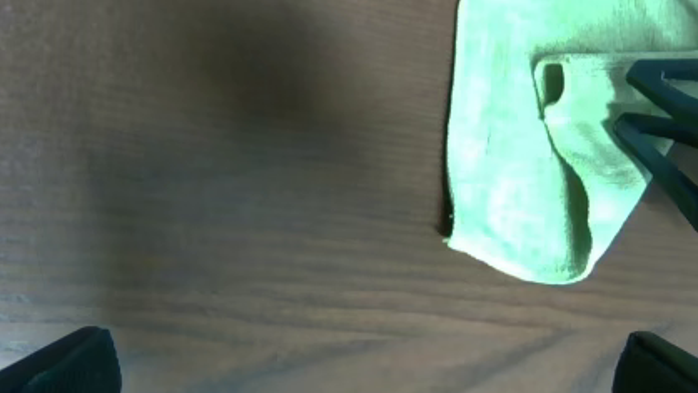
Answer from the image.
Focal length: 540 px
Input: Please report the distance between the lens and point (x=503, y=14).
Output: 0.317 m
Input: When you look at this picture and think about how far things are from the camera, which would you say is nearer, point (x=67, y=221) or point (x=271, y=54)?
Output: point (x=67, y=221)
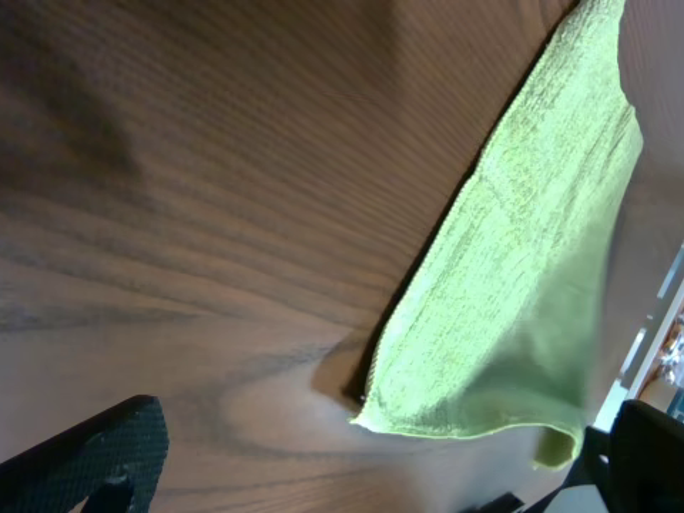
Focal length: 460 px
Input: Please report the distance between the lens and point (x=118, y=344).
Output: 0.154 m
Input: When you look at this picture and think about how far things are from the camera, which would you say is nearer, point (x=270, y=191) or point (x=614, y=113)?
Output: point (x=270, y=191)
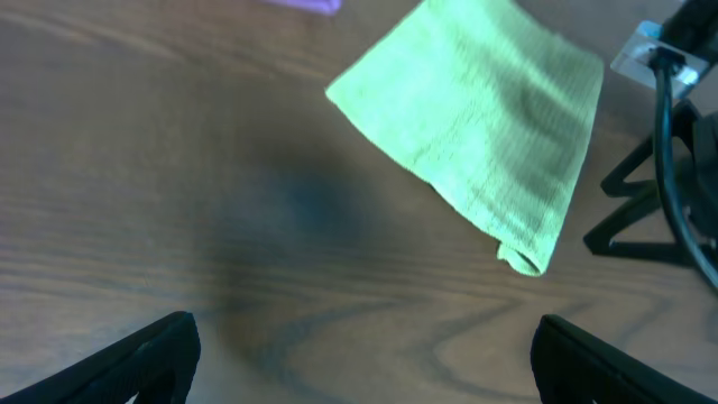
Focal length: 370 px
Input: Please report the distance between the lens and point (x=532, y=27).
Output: 0.451 m
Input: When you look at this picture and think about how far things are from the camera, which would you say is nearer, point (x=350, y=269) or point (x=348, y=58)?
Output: point (x=350, y=269)
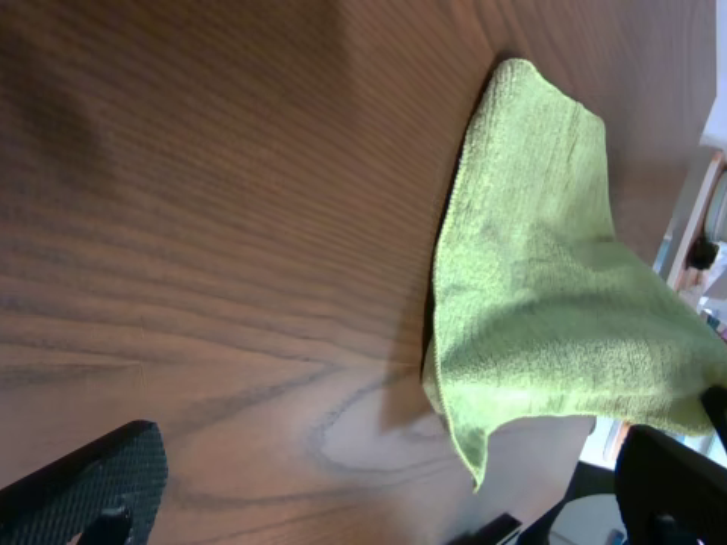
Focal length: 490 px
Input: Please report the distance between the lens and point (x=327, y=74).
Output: 0.191 m
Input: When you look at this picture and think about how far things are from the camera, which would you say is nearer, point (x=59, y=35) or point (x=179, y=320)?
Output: point (x=59, y=35)
